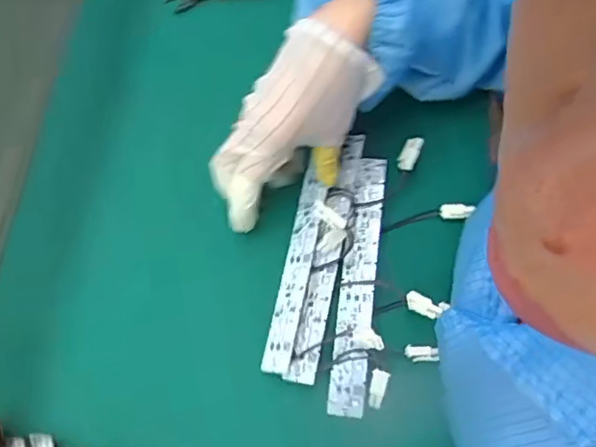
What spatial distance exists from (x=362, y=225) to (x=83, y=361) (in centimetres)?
27.0

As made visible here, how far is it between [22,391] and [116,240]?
145mm

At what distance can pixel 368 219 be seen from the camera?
42.8 cm

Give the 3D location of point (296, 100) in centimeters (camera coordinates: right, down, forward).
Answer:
(-0.1, -7.8, 35.9)

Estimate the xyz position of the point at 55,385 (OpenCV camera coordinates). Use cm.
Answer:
(-20.5, 13.7, 47.6)

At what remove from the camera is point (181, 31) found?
0.509 metres

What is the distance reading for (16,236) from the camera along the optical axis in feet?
1.529

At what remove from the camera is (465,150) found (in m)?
0.444

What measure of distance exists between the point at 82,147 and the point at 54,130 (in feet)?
0.083

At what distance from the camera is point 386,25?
356mm

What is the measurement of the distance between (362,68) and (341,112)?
3.2cm

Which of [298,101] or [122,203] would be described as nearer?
[298,101]

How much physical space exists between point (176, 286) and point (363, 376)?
0.710 ft

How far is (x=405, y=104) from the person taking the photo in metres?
0.447

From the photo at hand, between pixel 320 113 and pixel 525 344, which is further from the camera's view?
pixel 320 113

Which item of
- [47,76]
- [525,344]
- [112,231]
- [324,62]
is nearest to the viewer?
[525,344]

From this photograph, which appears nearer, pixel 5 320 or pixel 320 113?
pixel 320 113

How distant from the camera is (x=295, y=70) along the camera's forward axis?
1.178 ft

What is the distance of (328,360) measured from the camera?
0.394 metres

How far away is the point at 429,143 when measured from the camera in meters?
0.444

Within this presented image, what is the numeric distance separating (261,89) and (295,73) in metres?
0.036

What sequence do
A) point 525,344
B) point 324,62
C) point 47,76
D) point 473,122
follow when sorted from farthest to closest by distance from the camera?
point 47,76 > point 473,122 > point 324,62 > point 525,344

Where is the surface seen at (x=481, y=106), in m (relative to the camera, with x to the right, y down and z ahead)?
(0.147, -0.094, 0.451)
